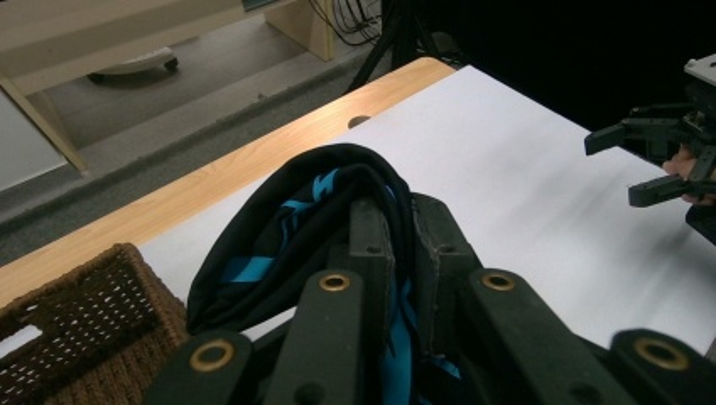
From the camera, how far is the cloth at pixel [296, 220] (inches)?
5.2in
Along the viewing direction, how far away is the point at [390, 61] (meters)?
1.844m
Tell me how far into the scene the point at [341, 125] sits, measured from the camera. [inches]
24.2in
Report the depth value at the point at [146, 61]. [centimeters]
164.5cm
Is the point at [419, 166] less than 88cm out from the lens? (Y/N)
Y
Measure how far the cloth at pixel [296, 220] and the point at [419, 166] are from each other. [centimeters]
41.8cm
